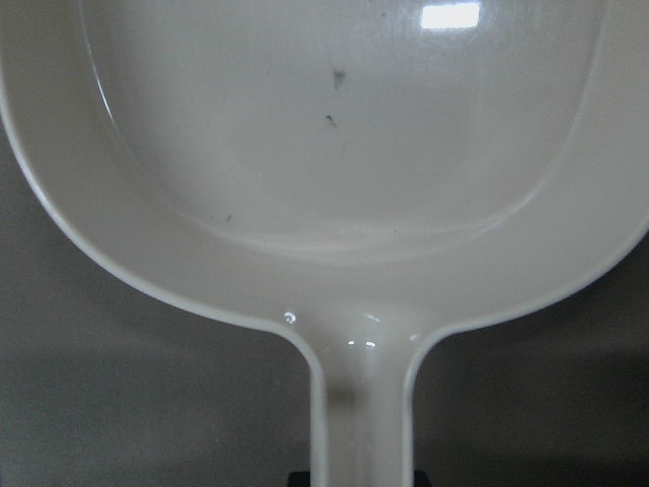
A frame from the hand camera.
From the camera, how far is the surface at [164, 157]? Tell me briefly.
It's about 19.0 centimetres away.
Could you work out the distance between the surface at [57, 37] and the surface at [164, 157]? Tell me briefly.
Around 5.7 centimetres, point to point.
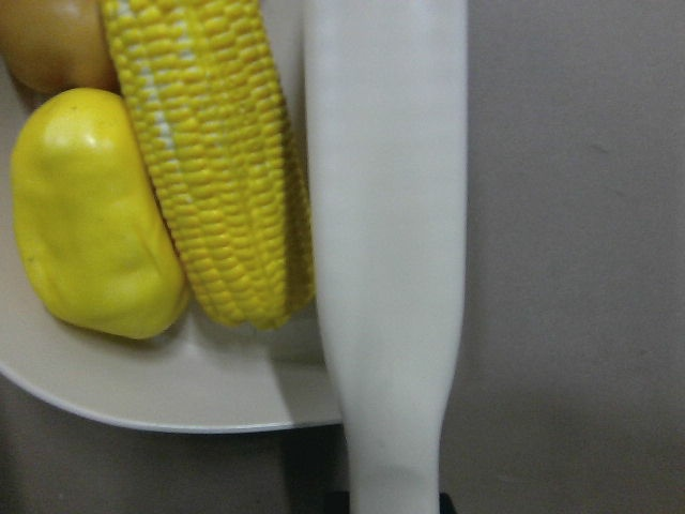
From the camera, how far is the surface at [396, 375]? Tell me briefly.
It's about 11.4 centimetres away.
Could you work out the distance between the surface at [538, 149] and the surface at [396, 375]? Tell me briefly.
Around 14.1 centimetres, point to point.
